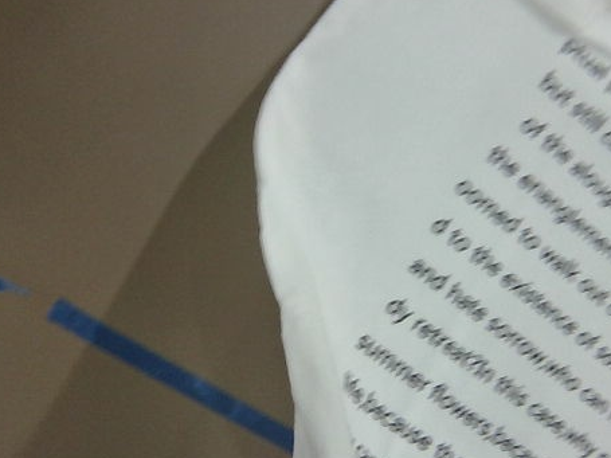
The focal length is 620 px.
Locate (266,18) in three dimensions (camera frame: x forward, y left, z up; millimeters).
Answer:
(284, 18, 96)

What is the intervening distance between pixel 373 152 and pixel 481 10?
0.281 ft

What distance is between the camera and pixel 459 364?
0.297m

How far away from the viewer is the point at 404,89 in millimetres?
293

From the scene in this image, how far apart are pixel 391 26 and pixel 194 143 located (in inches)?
4.20

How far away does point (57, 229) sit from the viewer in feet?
0.888

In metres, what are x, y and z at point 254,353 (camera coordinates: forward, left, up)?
(0.289, 0.024, -0.058)

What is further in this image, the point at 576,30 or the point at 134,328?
the point at 576,30

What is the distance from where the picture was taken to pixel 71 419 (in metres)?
0.275

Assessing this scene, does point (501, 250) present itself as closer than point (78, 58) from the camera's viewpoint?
No

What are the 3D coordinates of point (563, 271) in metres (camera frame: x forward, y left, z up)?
(0.306, -0.126, -0.021)

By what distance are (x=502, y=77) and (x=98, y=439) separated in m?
0.251

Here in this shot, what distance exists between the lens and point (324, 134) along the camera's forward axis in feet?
0.945

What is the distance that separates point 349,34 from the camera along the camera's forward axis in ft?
0.948

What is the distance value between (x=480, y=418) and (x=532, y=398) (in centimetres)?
2.9

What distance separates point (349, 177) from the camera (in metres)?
0.290

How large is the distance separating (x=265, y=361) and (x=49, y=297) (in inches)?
3.93

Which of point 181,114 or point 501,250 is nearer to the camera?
point 181,114

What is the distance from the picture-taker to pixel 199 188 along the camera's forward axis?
0.929 ft

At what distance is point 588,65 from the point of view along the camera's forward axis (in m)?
0.305

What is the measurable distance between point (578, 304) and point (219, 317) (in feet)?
0.575
